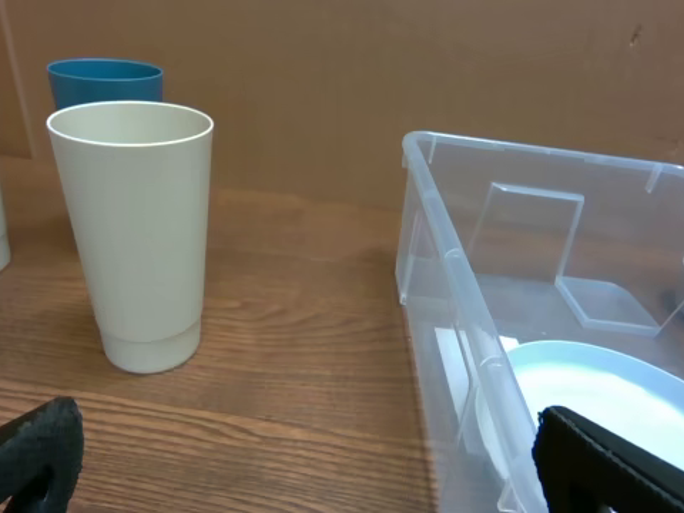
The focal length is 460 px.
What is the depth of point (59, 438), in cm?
8.7
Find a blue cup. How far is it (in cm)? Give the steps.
Position in the image: (128, 83)
Endpoints: (52, 85), (161, 76)
Apparent size = sqrt((161 - 52)**2 + (85 - 76)**2) = 109 px
Physical size ~ 8.2 cm
Depth = focal length * physical size / apparent size = 460 * 8.2 / 109 = 34.6 cm
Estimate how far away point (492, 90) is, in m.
0.531
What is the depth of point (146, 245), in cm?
26.2
